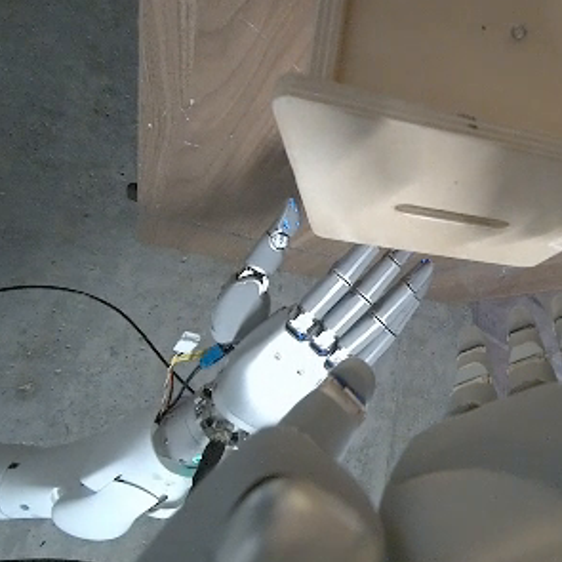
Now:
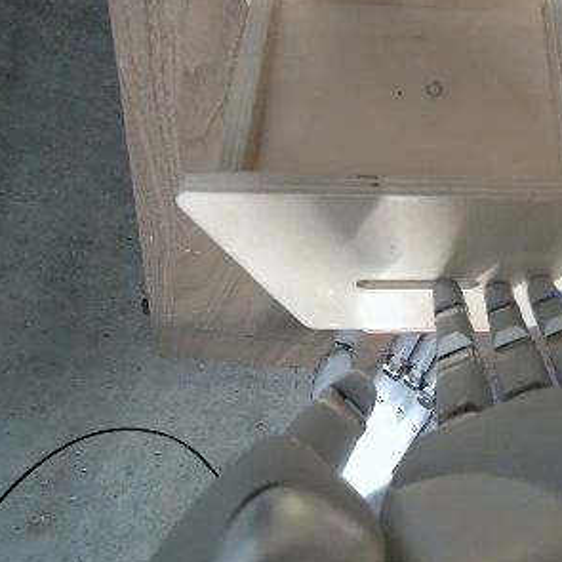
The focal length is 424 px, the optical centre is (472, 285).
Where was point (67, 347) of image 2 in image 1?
[44, 223]
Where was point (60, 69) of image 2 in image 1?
out of view
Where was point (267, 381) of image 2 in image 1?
hidden
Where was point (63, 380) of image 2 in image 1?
[42, 255]
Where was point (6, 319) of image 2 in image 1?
out of view
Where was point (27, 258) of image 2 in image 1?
out of view
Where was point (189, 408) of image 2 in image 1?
[172, 298]
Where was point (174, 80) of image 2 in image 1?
out of view
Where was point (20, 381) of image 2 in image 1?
out of view
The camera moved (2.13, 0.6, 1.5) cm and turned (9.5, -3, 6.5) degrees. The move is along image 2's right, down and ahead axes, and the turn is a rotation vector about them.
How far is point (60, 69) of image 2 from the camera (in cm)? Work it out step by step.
Match in image 1: out of view, so can't triangulate
Depth by eye ≈ 80.7 cm
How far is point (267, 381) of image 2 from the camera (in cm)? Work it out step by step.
Match in image 1: hidden, so can't triangulate
Depth by eye ≈ 88.9 cm
